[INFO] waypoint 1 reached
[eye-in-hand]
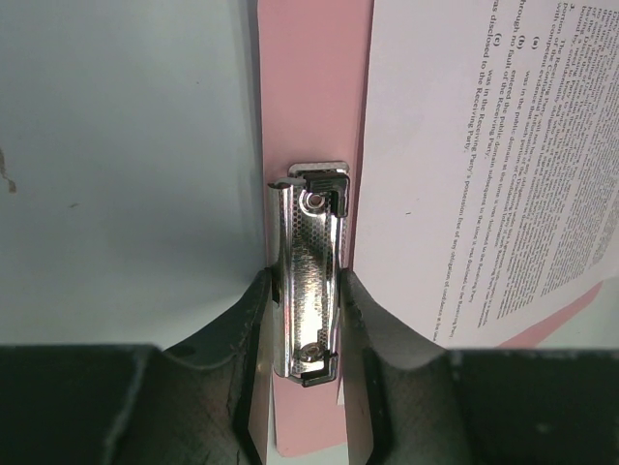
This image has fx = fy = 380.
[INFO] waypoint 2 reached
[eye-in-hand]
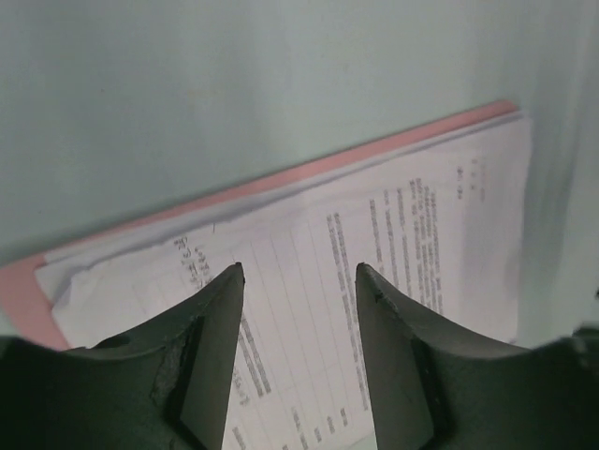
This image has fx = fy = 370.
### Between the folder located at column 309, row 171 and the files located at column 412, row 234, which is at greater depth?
The files, by depth.

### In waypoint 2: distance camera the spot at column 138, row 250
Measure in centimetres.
17.2 cm or so.

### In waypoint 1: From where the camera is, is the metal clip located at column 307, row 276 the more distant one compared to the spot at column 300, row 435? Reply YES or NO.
NO

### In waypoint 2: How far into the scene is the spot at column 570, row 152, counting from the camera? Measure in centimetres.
Its depth is about 25.2 cm.

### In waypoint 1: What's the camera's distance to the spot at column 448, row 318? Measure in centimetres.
The camera is 20.9 cm from the spot at column 448, row 318.

